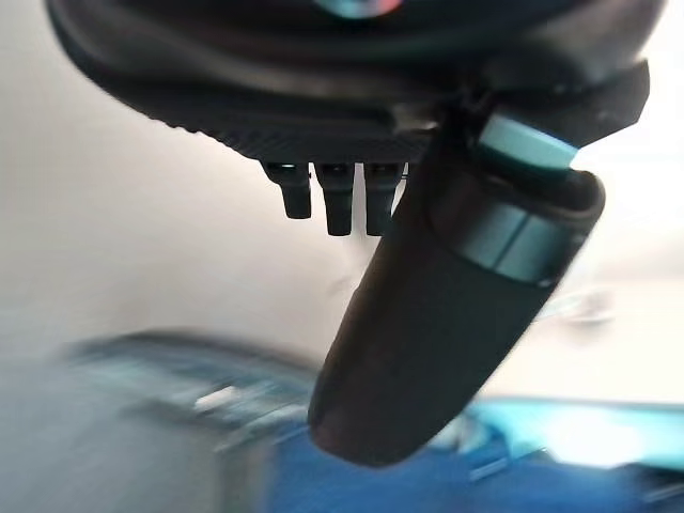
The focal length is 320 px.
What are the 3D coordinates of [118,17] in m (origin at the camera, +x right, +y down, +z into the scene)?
(-0.034, -0.036, 0.045)

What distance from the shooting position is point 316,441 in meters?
0.102

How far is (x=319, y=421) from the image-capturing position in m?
0.096

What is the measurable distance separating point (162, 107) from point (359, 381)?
7.0 centimetres

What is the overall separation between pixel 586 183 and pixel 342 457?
0.098 metres

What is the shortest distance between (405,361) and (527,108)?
5.5 cm

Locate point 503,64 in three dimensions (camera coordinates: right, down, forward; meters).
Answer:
(0.023, -0.031, 0.049)

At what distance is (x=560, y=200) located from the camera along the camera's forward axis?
56mm

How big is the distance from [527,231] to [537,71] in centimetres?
2.5

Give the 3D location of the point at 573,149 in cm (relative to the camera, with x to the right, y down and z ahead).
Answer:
(3.8, -2.1, 5.7)

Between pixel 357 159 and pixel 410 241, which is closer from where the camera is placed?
pixel 410 241

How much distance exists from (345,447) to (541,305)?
0.067 meters

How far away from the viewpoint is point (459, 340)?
0.068m

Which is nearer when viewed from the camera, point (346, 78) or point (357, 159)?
point (346, 78)

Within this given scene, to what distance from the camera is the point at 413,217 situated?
0.064 meters

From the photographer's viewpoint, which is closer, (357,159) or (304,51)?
(304,51)

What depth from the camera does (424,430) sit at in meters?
0.084

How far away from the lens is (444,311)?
65mm

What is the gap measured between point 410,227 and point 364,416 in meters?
0.052

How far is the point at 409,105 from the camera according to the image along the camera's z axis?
0.186 ft

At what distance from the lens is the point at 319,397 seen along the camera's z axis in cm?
9.5
